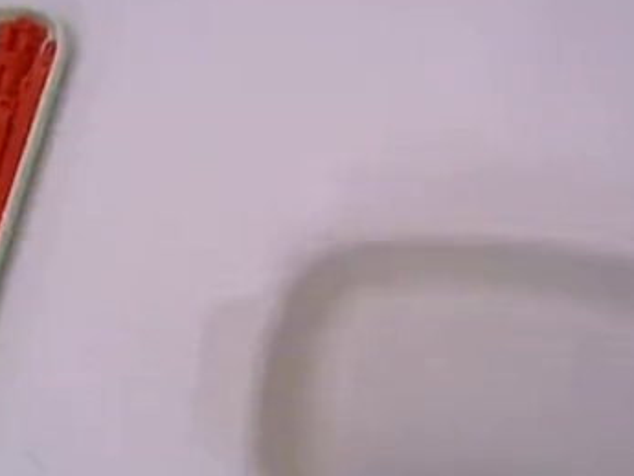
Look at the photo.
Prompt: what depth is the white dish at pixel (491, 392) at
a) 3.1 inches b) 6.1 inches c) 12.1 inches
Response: c

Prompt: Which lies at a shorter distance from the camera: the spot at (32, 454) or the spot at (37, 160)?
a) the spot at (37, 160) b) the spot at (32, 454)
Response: b

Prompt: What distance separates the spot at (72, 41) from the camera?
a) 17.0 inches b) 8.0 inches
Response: a

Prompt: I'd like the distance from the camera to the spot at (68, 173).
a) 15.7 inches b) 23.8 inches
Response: a

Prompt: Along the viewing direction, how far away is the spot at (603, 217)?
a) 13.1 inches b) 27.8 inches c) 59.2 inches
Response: a

